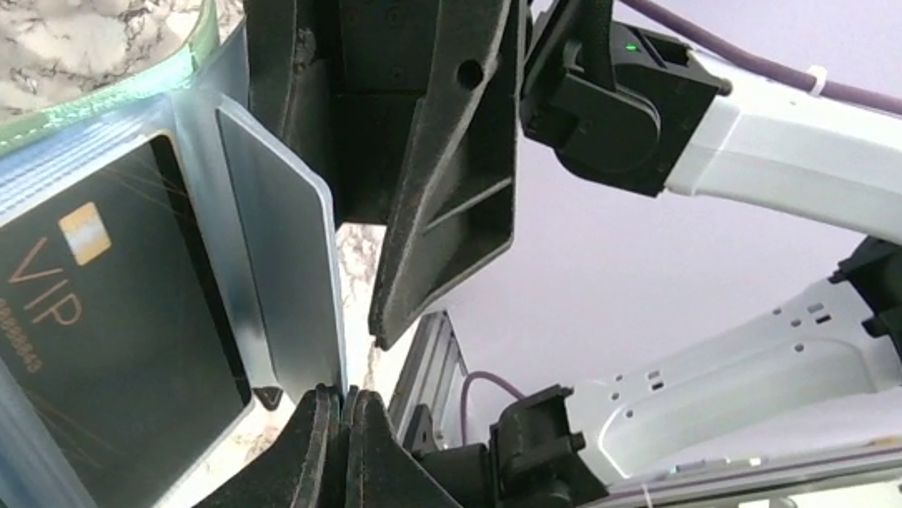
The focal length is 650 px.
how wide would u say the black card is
5.5 cm

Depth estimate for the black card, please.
14.5 cm

